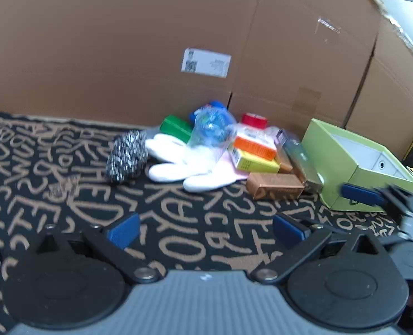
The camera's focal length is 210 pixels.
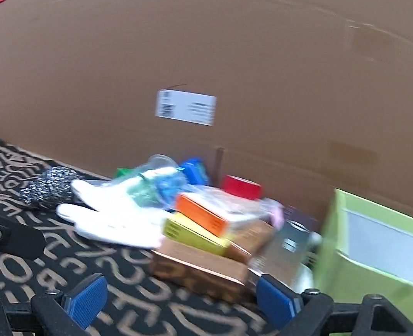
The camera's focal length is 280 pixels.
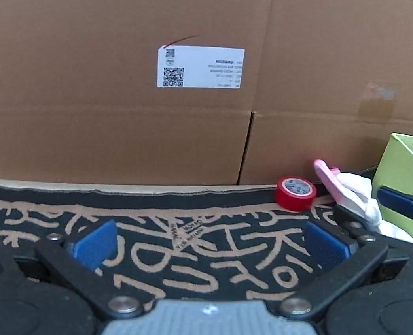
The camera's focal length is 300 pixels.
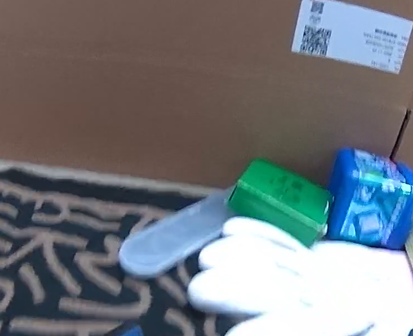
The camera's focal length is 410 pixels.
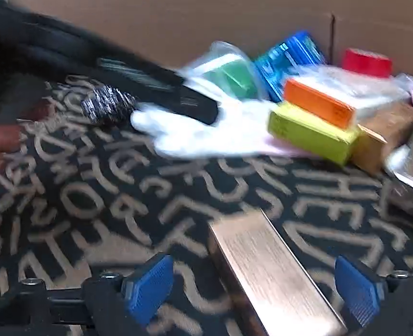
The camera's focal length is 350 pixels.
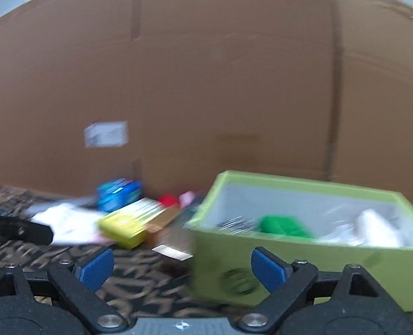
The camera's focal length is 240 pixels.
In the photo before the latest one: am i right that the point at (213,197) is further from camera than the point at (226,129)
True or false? false
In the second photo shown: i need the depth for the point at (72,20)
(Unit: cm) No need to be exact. 39 cm
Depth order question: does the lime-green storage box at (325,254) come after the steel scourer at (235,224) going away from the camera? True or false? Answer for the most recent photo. false
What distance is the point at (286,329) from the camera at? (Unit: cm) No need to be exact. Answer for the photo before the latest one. 11 cm
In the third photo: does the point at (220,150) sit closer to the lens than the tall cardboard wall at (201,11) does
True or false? false
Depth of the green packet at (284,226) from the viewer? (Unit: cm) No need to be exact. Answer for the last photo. 27 cm
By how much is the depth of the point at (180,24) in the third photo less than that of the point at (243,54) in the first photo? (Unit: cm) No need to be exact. 9 cm
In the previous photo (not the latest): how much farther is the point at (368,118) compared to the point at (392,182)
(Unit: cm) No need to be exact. 6 cm
